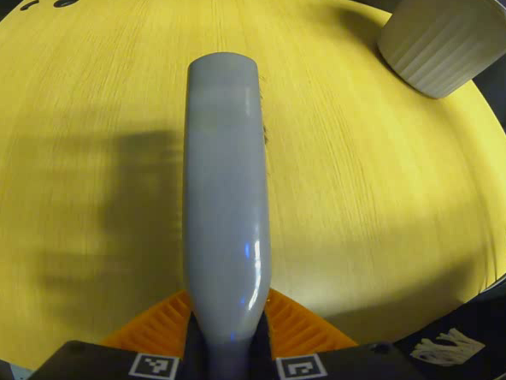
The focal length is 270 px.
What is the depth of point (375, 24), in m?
0.515
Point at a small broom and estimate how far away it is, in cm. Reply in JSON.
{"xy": [226, 193], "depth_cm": 11.4}
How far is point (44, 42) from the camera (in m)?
0.321
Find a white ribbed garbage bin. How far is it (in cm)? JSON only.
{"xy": [440, 35], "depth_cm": 27.1}
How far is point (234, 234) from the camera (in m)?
0.108
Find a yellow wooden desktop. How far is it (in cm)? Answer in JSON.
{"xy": [43, 176], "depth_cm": 22.6}
